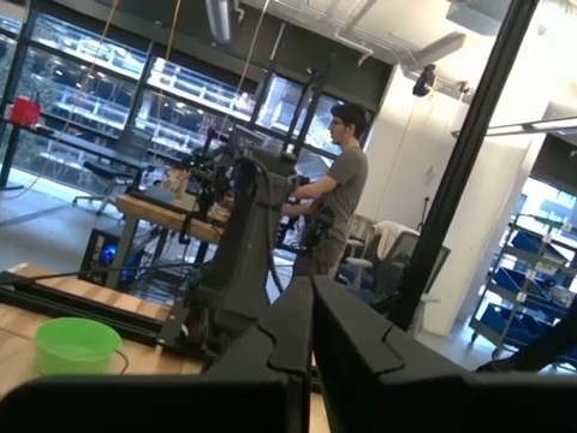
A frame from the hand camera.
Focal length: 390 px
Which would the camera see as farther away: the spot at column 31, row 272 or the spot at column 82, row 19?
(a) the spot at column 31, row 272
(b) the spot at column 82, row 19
(b)
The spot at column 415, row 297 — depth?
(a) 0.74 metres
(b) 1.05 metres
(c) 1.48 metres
(a)
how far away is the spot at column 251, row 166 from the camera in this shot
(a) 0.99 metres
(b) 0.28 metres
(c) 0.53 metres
(c)
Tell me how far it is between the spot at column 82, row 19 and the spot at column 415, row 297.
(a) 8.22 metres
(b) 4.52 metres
(b)
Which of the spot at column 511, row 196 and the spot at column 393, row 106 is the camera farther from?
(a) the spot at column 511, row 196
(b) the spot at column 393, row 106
(b)
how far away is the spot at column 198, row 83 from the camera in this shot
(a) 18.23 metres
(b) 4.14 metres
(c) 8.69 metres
(b)
